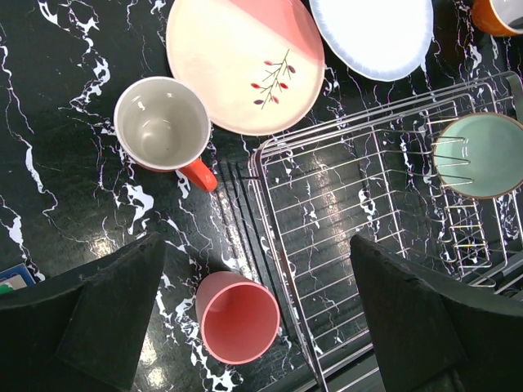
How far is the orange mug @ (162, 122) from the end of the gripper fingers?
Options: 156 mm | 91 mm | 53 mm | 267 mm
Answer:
267 mm
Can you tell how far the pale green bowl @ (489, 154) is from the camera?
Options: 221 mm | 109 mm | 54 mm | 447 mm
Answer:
447 mm
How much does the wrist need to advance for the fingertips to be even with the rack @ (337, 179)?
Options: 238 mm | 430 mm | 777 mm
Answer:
238 mm
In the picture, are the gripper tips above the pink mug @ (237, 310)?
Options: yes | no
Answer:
yes
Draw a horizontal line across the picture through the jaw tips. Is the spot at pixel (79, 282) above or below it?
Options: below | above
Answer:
below
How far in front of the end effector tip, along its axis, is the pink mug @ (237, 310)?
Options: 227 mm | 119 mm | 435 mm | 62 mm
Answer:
62 mm
